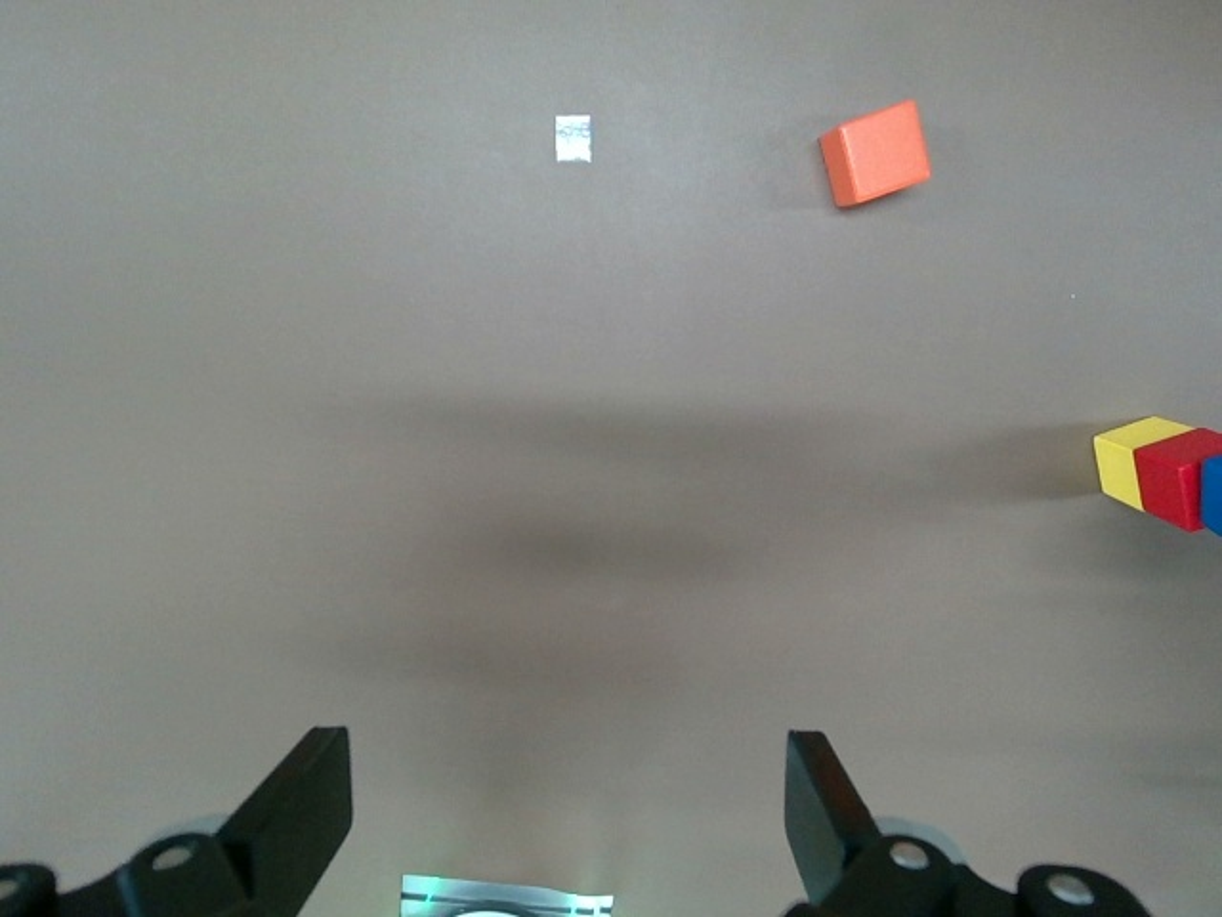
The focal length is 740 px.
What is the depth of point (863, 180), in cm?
47.3
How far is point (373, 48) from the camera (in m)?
0.492
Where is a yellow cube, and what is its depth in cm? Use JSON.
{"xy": [1117, 444], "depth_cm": 53.9}
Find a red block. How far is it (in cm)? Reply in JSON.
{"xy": [1169, 463], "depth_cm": 48.9}
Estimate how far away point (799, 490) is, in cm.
57.7
